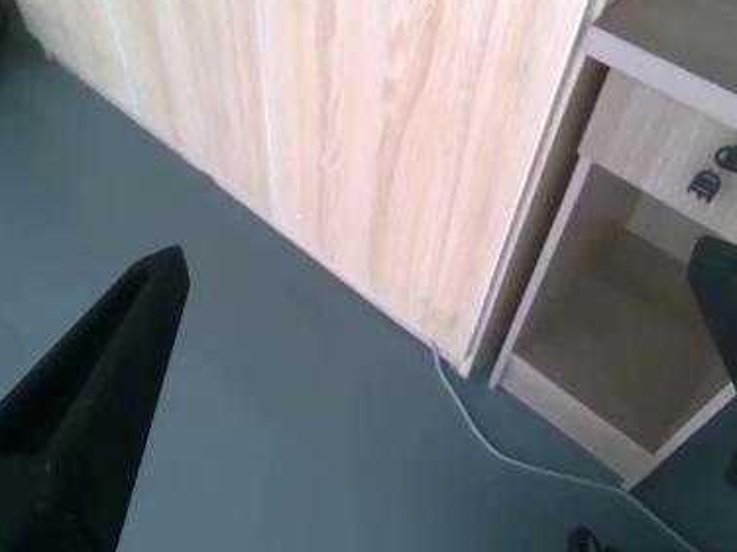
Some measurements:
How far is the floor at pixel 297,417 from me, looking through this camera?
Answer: That's 111.4 centimeters.
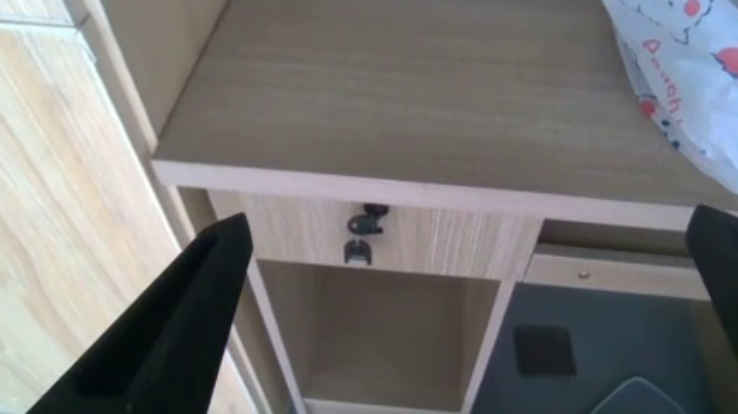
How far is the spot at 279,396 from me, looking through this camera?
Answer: That's 91.8 centimeters.
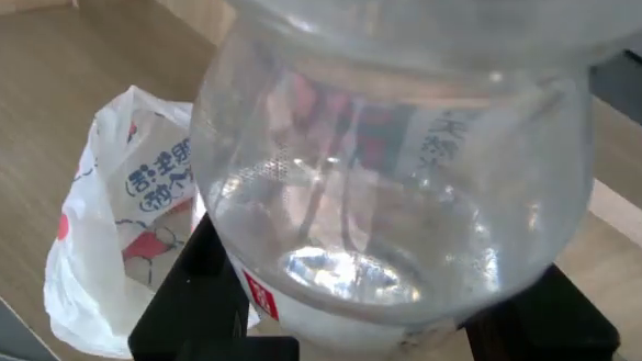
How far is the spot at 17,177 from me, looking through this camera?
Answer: That's 39.8 centimeters.
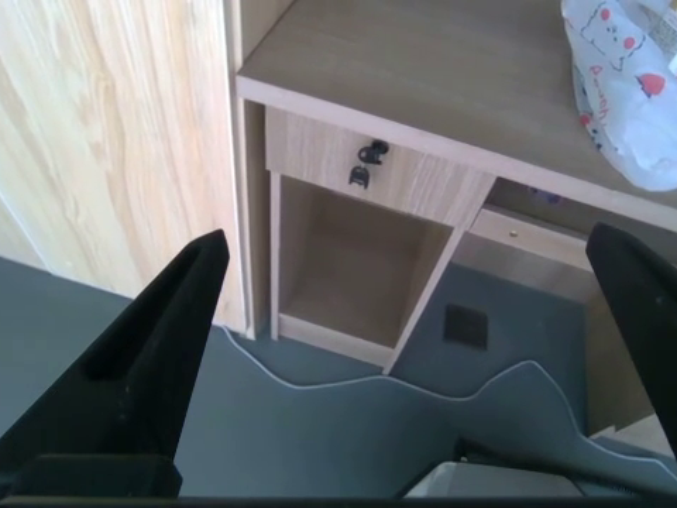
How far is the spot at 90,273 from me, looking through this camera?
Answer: That's 98.9 centimeters.
